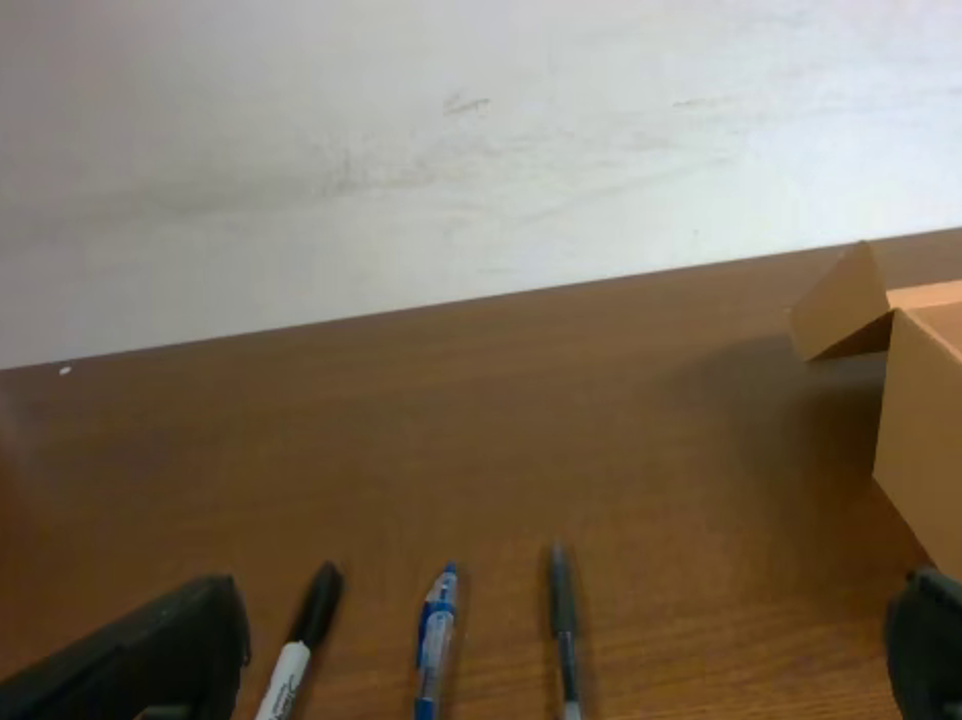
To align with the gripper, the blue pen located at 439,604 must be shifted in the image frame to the right.
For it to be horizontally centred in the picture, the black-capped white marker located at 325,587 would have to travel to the right.
